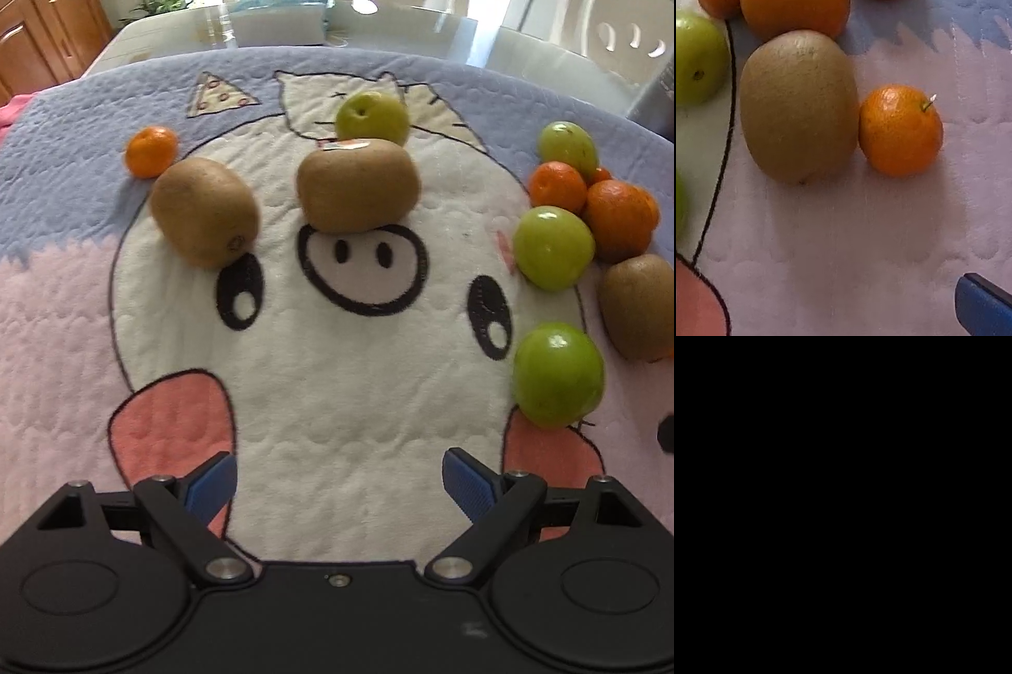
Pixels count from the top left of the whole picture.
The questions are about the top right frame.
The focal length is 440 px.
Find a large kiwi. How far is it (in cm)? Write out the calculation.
Location: (798, 107)
Edges: (787, 32), (811, 181)
Span in the image = sqrt((811 - 787)^2 + (181 - 32)^2) = 151 px
True span: about 6.2 cm
Distance = focal length * true span / span in the image = 440 * 6.2 / 151 = 18.1 cm
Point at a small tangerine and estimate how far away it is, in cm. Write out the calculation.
Location: (901, 130)
Edges: (901, 85), (901, 177)
Span in the image = 177 - 85 = 92 px
True span: about 3.9 cm
Distance = focal length * true span / span in the image = 440 * 3.9 / 92 = 18.7 cm
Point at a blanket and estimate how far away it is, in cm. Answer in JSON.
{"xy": [874, 224], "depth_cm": 19.6}
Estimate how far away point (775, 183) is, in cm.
20.7
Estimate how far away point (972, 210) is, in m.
0.192
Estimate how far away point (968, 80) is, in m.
0.208
